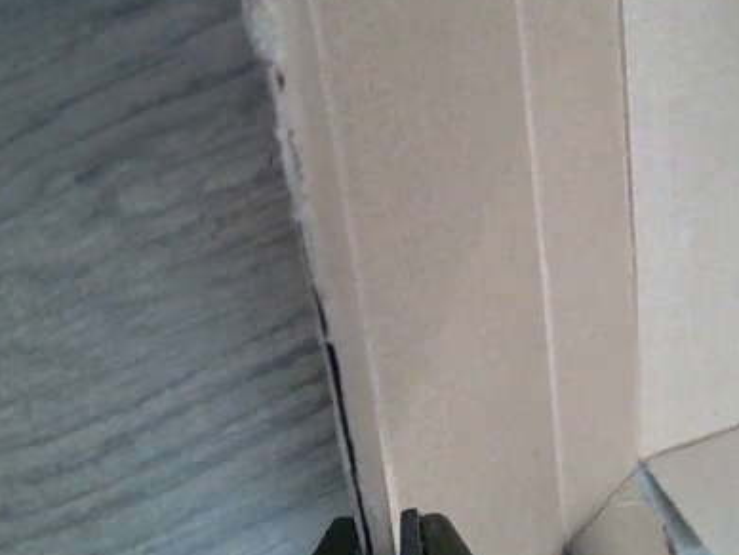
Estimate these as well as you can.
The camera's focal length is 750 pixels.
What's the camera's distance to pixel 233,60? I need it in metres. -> It's roughly 0.225 metres from the lens.
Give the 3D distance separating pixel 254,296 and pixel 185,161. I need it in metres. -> I get 0.045 metres.
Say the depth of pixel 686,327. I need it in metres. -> It's roughly 0.245 metres from the lens.
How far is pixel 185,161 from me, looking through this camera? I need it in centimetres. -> Approximately 22.4 centimetres.
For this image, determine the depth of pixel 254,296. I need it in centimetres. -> I'd say 23.1 centimetres.
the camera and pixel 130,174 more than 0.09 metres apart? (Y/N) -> Y
